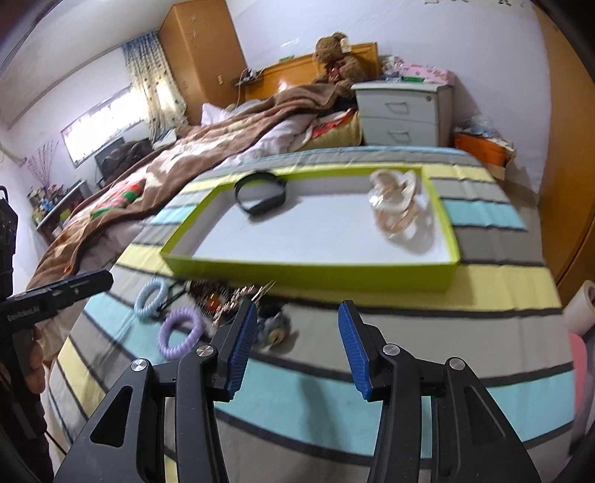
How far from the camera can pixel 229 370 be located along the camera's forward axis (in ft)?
0.228

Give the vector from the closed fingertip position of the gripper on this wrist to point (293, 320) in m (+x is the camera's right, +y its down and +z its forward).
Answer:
(-0.003, 0.017, 0.039)

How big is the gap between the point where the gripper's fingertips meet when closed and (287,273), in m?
0.047

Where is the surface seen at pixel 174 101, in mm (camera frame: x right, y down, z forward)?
(-1430, -1746, 2009)

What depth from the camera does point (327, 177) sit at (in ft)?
0.889

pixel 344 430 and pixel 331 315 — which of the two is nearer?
pixel 344 430

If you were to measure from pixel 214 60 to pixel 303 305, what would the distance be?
8.077 ft

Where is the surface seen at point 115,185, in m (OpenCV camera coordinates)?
(-1.417, -0.502, 1.337)

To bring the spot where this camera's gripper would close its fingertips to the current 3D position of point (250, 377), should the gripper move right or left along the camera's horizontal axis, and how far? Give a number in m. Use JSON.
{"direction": "left", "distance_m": 0.033}

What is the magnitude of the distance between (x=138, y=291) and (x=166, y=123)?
2.800 m

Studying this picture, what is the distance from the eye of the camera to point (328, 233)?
227 millimetres

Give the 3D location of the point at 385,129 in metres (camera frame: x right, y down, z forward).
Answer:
(0.408, -0.553, 0.890)

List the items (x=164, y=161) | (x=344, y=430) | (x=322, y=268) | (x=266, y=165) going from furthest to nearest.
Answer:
(x=164, y=161) > (x=266, y=165) > (x=322, y=268) > (x=344, y=430)

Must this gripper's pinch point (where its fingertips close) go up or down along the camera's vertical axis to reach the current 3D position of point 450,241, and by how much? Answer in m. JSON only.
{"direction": "up", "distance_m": 0.042}

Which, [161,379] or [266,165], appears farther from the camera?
[266,165]

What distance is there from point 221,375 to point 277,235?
0.606 ft

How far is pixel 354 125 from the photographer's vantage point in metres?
0.965

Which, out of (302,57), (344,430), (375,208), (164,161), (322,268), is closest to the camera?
(344,430)

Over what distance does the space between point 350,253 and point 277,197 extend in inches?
4.71

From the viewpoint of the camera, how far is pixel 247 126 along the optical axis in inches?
43.53

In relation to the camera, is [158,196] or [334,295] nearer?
[334,295]

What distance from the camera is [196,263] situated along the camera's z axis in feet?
0.658

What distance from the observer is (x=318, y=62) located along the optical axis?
37.96 inches

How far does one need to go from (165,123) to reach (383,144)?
251.4cm

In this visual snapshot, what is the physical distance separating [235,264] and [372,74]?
4.625 feet

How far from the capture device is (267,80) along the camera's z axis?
162.6 centimetres

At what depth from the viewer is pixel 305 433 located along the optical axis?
104 mm
